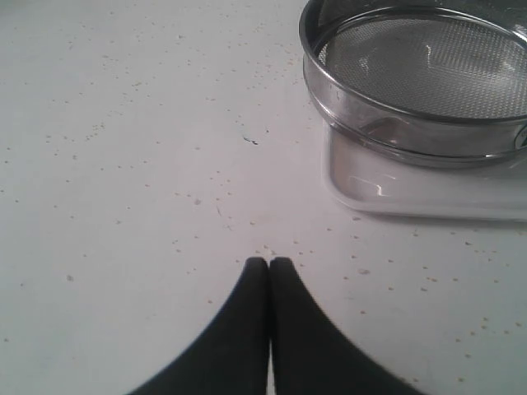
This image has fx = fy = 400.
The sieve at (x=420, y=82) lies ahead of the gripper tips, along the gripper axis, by 23.1 centimeters.
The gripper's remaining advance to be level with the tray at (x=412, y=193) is 15.2 centimeters.
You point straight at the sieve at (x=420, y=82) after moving 12.4 centimeters to the right and 3.0 centimeters up.
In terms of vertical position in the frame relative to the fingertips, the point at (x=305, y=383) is further down.
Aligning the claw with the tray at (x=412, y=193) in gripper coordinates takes 9.9 centimeters to the right and 3.3 centimeters down.
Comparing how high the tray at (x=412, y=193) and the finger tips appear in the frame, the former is higher.
